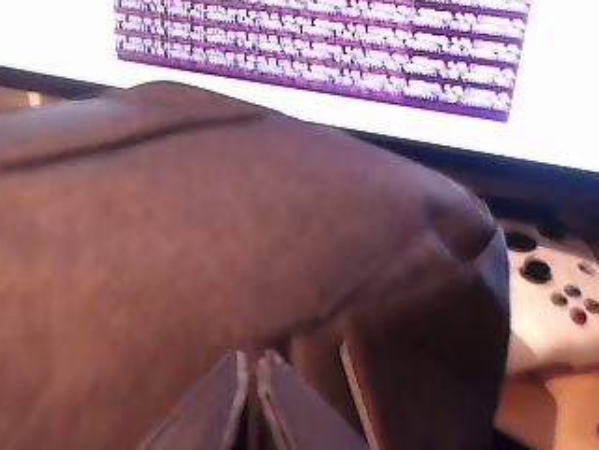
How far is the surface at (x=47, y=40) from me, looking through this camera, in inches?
23.8 inches.
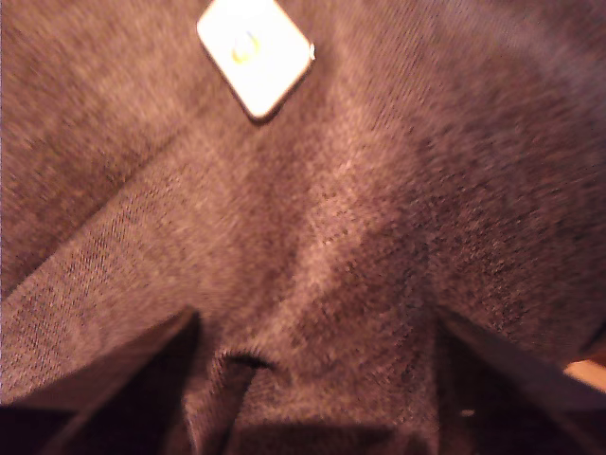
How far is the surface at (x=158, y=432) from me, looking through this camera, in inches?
4.2 inches.
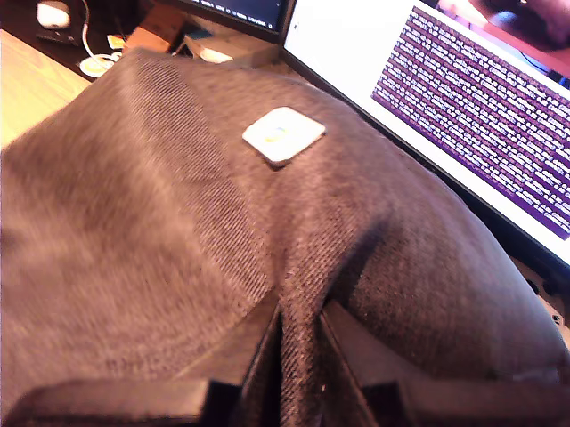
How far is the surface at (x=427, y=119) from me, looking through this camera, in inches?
18.9 inches.
